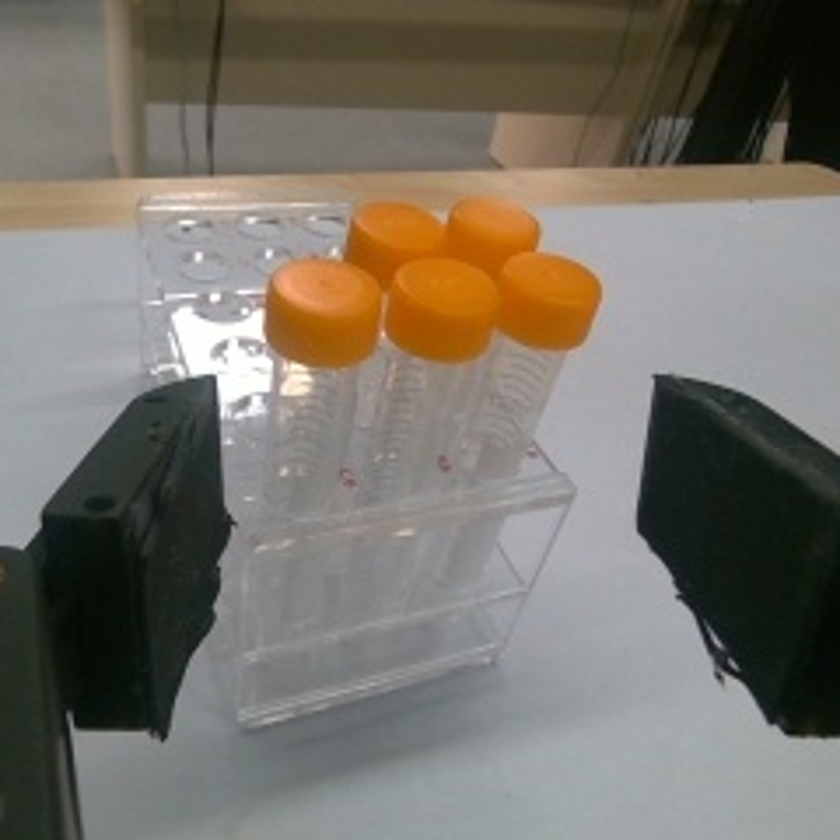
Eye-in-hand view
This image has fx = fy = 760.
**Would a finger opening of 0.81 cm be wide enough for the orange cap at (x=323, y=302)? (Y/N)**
N

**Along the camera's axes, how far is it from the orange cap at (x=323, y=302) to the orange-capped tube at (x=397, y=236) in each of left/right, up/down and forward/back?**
Right 1.4 cm, up 1.7 cm, forward 2.2 cm

